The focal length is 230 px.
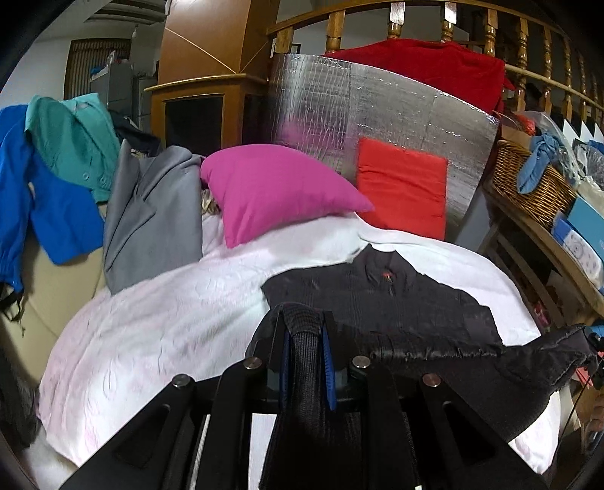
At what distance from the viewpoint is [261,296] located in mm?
437

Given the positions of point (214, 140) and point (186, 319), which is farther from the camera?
point (214, 140)

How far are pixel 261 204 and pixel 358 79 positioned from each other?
2.264 ft

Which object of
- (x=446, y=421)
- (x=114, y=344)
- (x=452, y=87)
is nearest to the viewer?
(x=446, y=421)

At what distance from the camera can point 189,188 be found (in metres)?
0.527

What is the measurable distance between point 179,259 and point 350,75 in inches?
34.09

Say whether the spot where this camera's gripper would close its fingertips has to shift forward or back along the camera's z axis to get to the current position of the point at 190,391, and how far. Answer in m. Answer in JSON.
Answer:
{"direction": "back", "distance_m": 0.068}

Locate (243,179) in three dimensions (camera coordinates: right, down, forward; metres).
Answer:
(-0.124, -0.164, 0.463)

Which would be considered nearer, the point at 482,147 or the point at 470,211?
the point at 482,147

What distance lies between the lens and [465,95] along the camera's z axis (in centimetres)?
59.1

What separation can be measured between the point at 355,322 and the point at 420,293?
19.9 cm

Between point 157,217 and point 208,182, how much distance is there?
0.153 meters

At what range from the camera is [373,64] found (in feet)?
2.074

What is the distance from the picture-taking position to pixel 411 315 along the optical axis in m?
0.380

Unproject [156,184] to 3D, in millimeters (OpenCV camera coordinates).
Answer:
(-384, -191, 500)

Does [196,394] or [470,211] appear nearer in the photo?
[196,394]

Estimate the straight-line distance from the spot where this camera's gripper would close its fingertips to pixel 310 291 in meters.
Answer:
0.287

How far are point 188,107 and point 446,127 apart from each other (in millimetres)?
1006

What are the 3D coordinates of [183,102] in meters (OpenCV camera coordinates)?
(-0.433, -0.565, 0.625)

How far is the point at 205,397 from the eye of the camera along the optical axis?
66 mm

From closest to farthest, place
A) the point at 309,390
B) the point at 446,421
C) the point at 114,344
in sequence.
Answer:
the point at 446,421 < the point at 309,390 < the point at 114,344

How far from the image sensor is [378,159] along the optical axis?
80.7 centimetres

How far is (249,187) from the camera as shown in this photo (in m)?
0.456

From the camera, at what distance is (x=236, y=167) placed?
477 millimetres

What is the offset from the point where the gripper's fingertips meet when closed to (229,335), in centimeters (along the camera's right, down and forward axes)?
(-12.1, 9.7, 22.9)

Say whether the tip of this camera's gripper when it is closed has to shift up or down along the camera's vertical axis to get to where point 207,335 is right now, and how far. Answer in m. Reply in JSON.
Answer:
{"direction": "down", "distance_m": 0.099}

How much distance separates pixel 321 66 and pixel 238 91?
351mm
